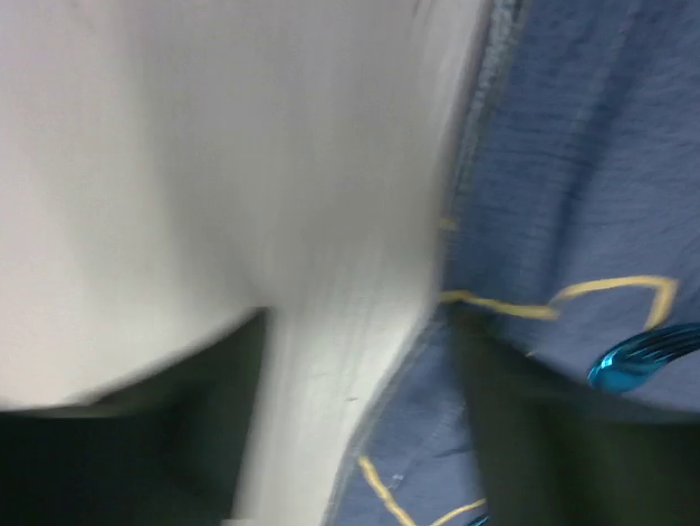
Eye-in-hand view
Depth-wise, the surface at (515, 371) or the surface at (446, 181): which comes first? surface at (515, 371)
Say whether the surface at (107, 392) sits closer to the lens than the surface at (54, 150) does. yes
Work out how far the surface at (394, 319) is from the camera's viewpoint. Report lengths in cm. 15.0
How far off is the surface at (361, 246) from whoever took this picture in cm? 13.3
how far away is the surface at (361, 246) from the surface at (515, 371)
Report lengths in cm. 5.9
